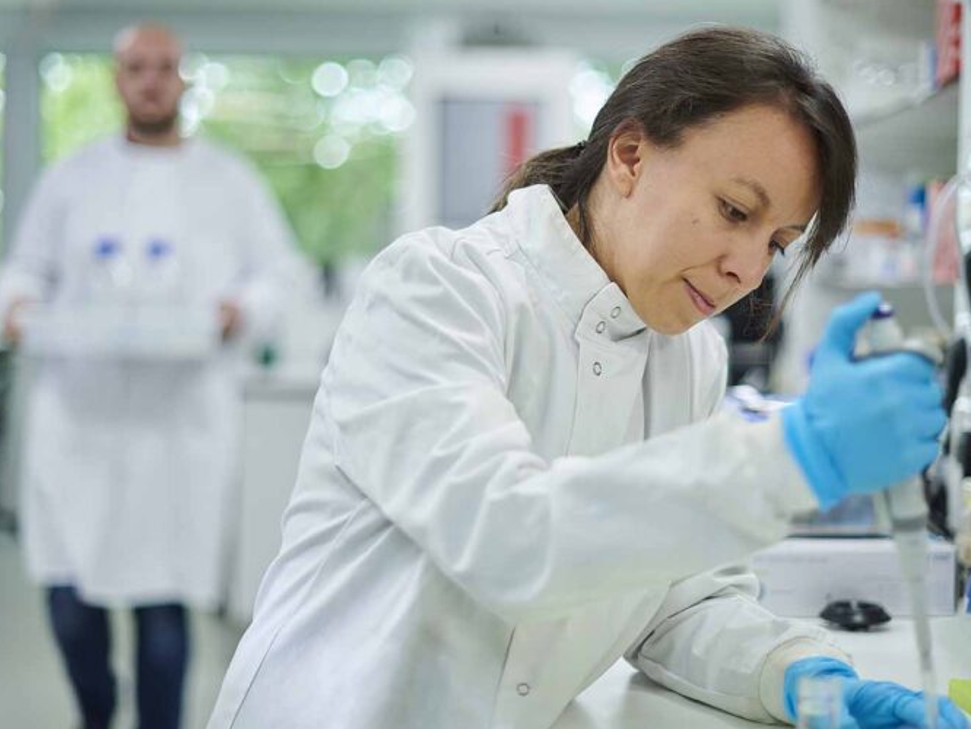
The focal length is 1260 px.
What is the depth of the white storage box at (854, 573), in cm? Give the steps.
Edge pixels: (752, 570), (955, 570)
Real size ≈ 24.6 cm
Apparent size = 955 - 752 = 203 px
Distance = focal length × real size / apparent size = 1260 × 24.6 / 203 = 152.7 cm
